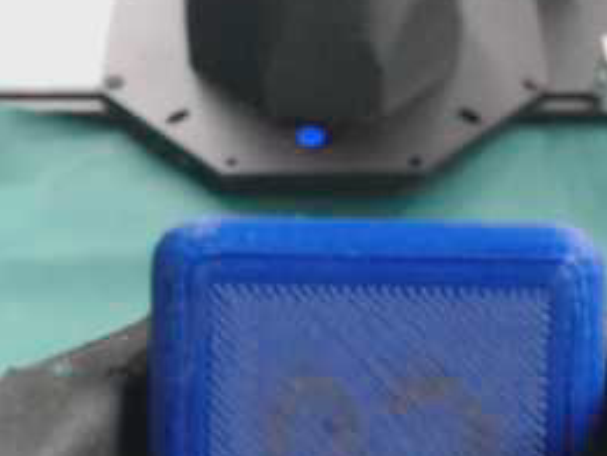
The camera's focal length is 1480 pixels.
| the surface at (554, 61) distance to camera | 69.5 cm |
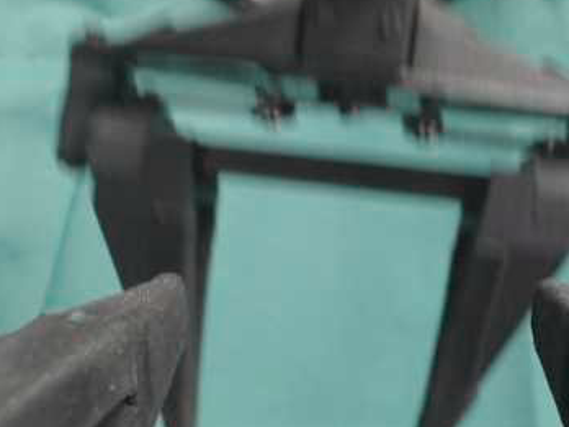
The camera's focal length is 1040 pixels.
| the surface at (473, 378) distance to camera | 24.0 cm |
